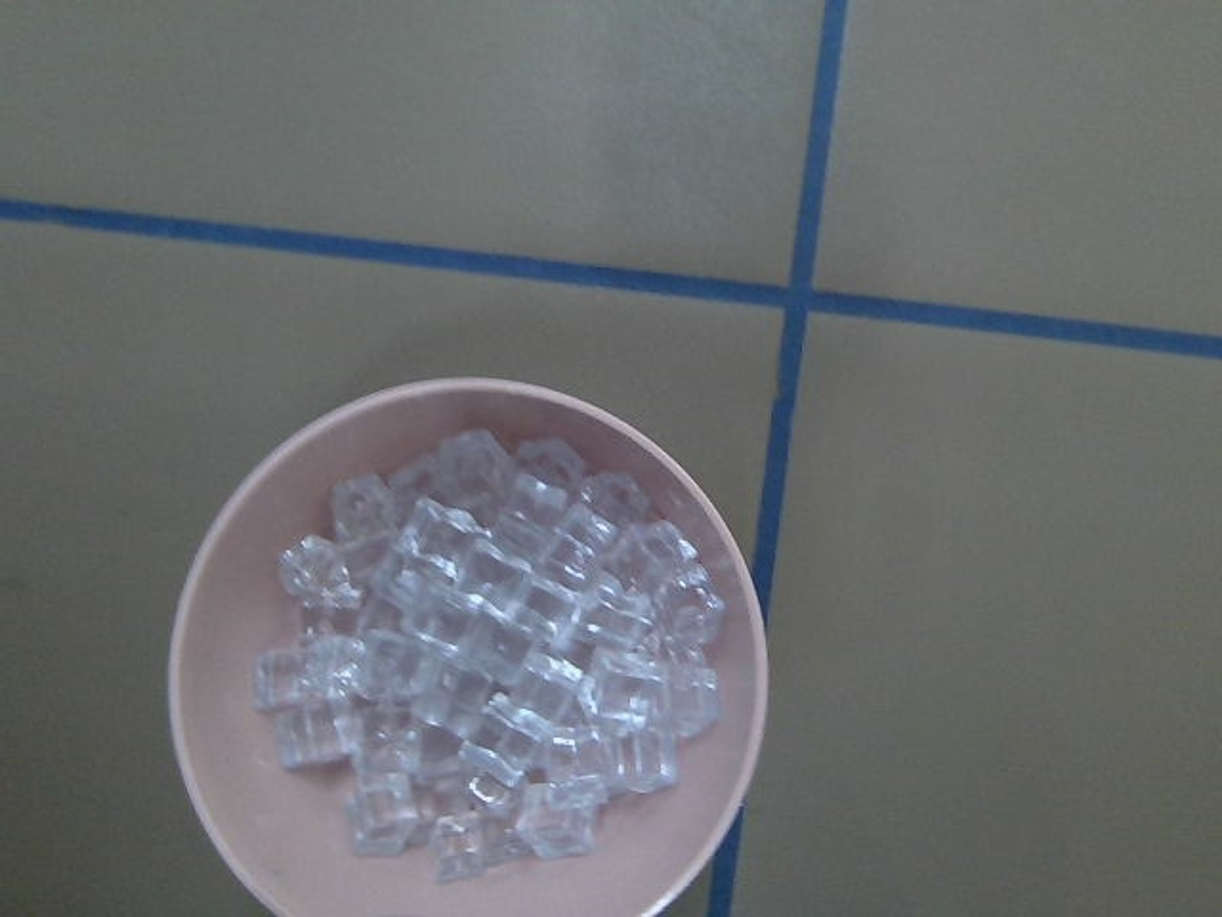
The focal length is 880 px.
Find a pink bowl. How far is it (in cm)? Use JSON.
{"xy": [277, 826], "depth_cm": 31.9}
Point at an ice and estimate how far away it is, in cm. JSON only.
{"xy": [312, 568], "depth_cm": 34.5}
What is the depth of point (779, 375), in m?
0.39
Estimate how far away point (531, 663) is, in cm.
33.4
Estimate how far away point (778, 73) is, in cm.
40.0
